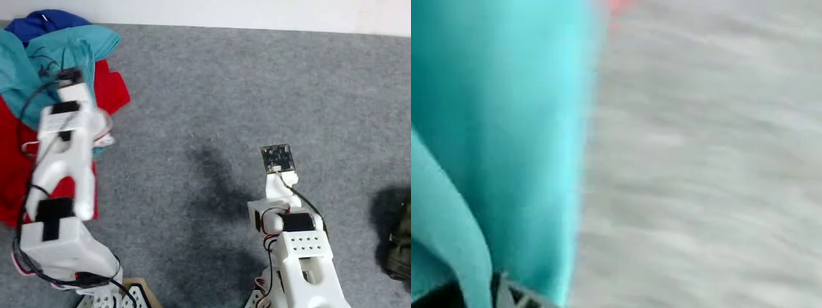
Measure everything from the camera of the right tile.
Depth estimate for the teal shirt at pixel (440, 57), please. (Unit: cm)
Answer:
It's 12.7 cm away.
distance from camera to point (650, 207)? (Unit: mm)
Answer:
Estimated at 156 mm.
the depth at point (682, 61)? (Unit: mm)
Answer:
152 mm or so.
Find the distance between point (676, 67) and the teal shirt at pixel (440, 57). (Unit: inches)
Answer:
They're about 2.0 in apart.
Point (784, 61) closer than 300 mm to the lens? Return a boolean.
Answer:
true
